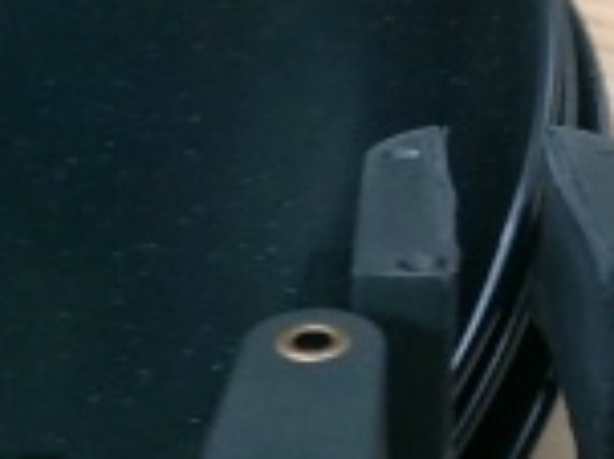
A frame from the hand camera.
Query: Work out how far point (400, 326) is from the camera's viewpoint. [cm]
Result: 7.5 cm.
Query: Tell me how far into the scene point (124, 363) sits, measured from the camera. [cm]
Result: 17.1 cm.
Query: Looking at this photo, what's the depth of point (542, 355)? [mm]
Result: 97 mm.
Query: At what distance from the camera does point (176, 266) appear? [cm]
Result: 17.9 cm.
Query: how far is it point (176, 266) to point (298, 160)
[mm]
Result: 31 mm.
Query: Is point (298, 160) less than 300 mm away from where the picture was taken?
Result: Yes.
